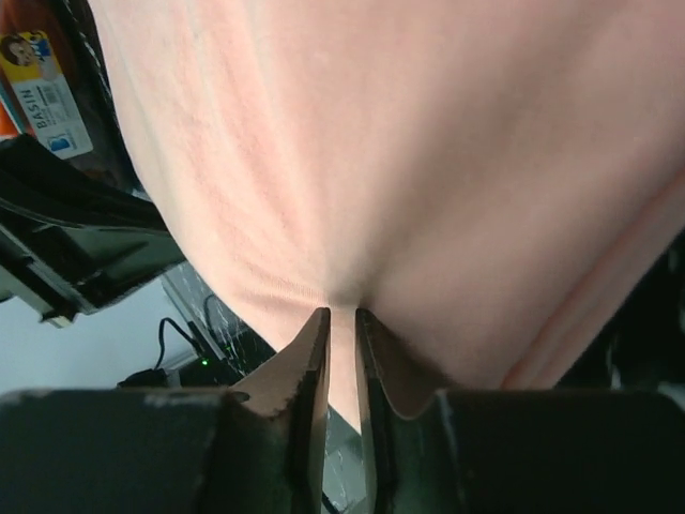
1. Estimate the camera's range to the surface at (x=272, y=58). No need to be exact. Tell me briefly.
That's 11cm.
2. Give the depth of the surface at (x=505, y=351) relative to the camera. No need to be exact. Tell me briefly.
It's roughly 10cm from the lens.
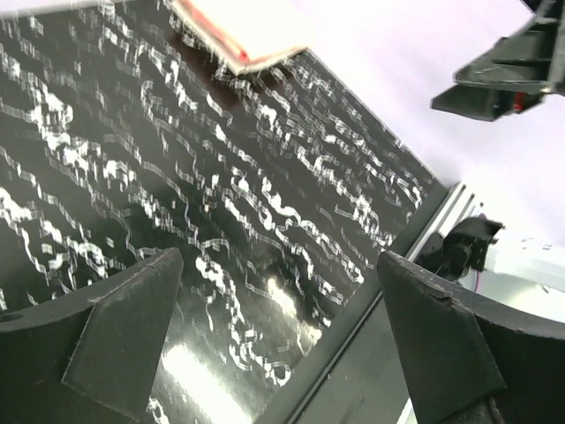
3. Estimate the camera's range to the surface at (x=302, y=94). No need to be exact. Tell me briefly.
That's 75cm.
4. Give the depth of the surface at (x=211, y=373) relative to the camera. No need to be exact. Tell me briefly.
It's roughly 42cm from the lens.
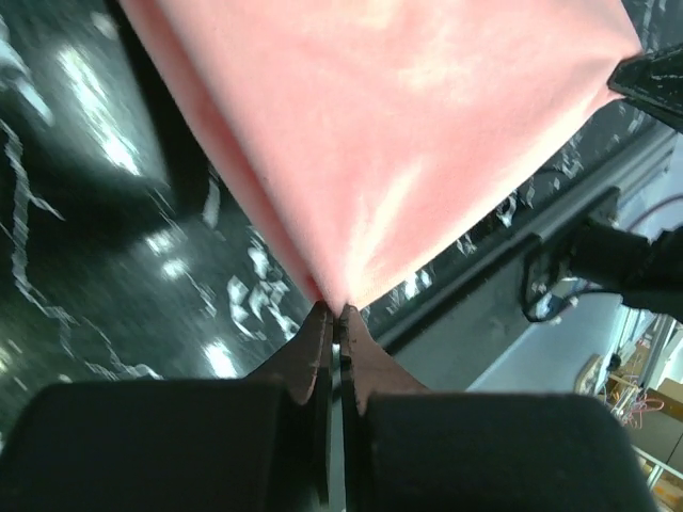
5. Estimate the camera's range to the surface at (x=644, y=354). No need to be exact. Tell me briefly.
That's 119cm.
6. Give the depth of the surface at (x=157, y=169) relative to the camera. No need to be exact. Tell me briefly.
It's roughly 16cm from the lens.
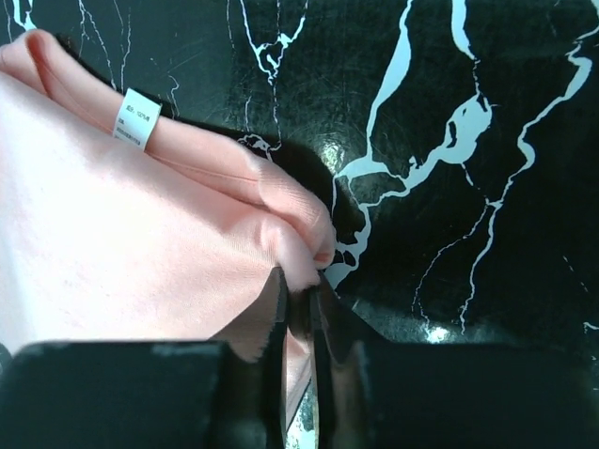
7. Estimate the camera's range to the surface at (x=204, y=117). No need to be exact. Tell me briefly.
That's 16cm.
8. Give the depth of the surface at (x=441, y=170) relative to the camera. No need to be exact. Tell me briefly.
It's roughly 12cm from the lens.
